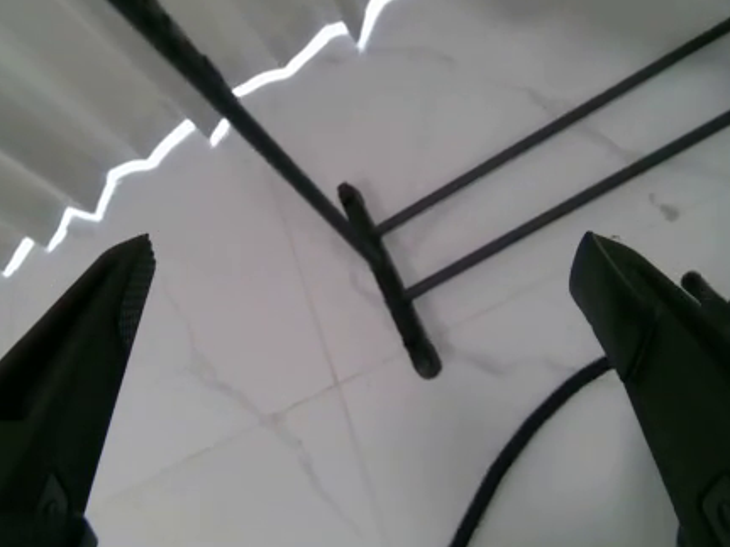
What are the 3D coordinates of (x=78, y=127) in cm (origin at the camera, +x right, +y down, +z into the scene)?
(-67.5, -34.4, 123.7)

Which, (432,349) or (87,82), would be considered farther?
(87,82)

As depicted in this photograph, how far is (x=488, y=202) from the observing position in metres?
0.95

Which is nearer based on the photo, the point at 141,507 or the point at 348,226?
the point at 348,226

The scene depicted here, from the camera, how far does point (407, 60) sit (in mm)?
1151

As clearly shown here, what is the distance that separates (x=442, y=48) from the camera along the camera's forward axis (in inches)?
44.27

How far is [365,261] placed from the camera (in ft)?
3.28

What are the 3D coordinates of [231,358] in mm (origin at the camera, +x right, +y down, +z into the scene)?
(-255, 162, 1032)

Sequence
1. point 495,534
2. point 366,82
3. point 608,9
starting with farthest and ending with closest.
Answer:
point 366,82 → point 608,9 → point 495,534

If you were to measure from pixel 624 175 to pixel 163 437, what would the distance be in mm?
919

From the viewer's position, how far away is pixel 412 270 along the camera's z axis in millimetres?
955

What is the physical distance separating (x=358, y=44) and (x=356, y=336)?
26.68 inches

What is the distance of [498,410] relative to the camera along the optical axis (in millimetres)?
807

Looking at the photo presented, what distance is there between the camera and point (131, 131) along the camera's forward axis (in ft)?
4.23

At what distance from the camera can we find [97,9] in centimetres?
100.8

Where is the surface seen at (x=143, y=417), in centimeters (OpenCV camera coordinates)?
(-44.1, 28.7, 106.1)

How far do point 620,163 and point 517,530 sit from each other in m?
0.56

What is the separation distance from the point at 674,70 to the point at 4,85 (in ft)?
4.18

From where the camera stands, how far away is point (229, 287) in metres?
1.10

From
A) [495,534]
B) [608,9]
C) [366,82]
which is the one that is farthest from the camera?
[366,82]

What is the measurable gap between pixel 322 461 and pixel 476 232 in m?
0.45

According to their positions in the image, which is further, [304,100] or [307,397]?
[304,100]

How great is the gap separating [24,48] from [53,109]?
0.515 ft
